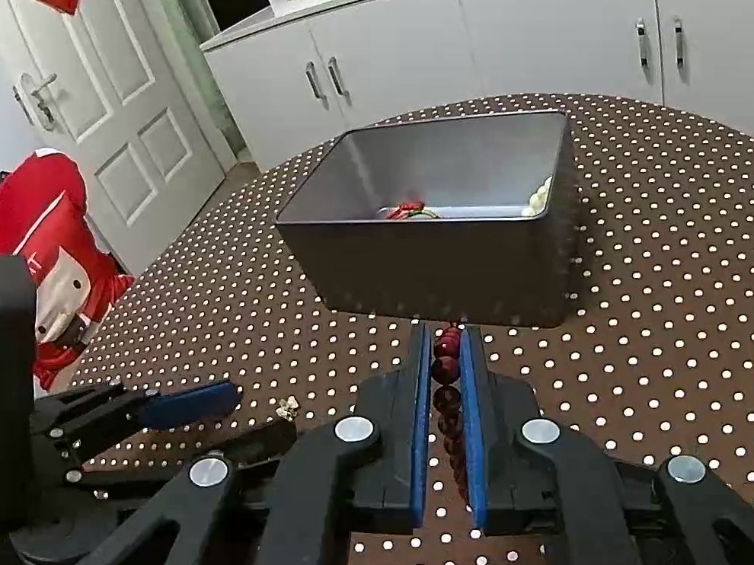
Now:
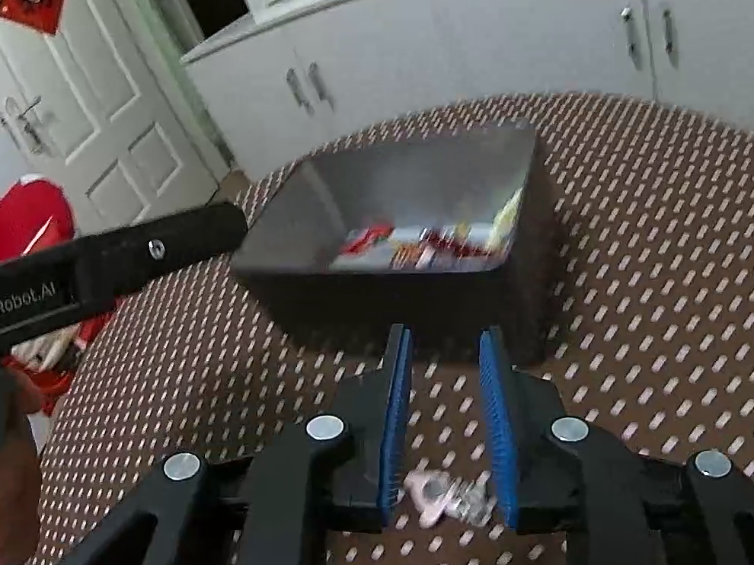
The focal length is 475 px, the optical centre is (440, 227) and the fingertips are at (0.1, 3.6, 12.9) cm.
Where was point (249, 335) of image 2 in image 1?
[281, 297]
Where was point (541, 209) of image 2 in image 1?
[568, 186]
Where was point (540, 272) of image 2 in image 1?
[564, 242]
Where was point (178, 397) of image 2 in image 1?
[205, 356]
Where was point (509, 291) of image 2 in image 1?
[543, 248]
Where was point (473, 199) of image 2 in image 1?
[505, 176]
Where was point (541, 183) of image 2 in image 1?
[569, 163]
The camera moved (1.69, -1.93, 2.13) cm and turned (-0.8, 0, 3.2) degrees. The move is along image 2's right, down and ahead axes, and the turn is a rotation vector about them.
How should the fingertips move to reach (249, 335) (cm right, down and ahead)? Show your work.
In image 1: (281, 297)
Lens distortion: too large to triangulate
Depth ≈ 26.8 cm
Right of the camera ≈ -11.6 cm
Down from the camera ≈ 6.6 cm
Offset = (right, down, depth) − fingertips = (-11.6, 6.6, 26.8) − (0.1, 3.6, 12.9) = (-11.7, 3.0, 13.9) cm
Between the fingers? no
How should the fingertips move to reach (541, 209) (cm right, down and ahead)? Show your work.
In image 1: (568, 186)
Lens distortion: small
With the camera's turn undone = (568, 186) rotated by (0.8, 0, -3.2) degrees = (566, 172)
Shift in y = 172 − 209 = -37 px
Pixels from centre = 172 − 227 = -55 px
Depth = (focal length × move down − pixels from centre × move ahead) ÷ shift = (475 × (-1.93) − (-55) × 2.13) ÷ (-37) = (-916.75 − (-117.15)) ÷ (-37) = -799.6 ÷ (-37) = 21.6 cm
Right of the camera = (x − centre x) × depth ÷ focal length = (541 − 440) × 21.6 ÷ 475 = 4.6 cm
Down from the camera = (y − centre y) × depth ÷ focal length = (209 − 227) × 21.6 ÷ 475 = -0.8 cm
Offset = (right, down, depth) − fingertips = (4.6, -0.8, 21.6) − (0.1, 3.6, 12.9) = (4.5, -4.4, 8.7) cm
Between the fingers? no
